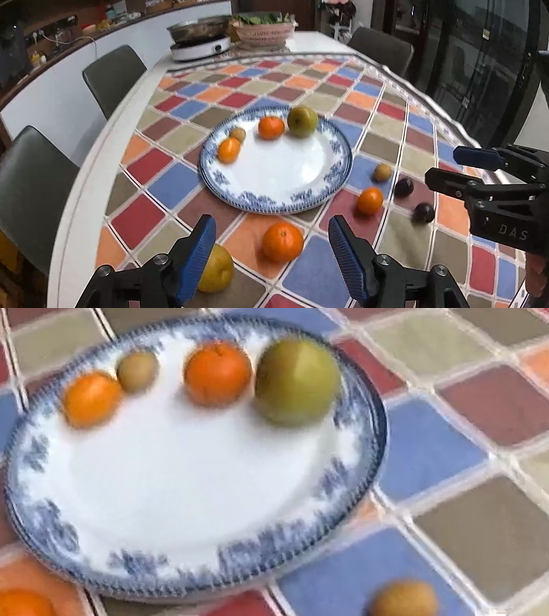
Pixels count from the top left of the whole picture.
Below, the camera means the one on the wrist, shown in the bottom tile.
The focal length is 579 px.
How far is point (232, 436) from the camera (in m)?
0.320
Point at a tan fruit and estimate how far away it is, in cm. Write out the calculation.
Position in the image: (400, 607)
Opposite edges: (367, 609), (438, 609)
Size in the image = 438 - 367 = 71 px
Real size ≈ 3.0 cm
Distance from the camera = focal length · real size / size in the image = 579 · 3.0 / 71 = 24.5 cm
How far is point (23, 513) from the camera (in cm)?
26.6
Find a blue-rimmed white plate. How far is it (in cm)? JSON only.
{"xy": [183, 487], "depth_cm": 29.4}
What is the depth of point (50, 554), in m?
0.250
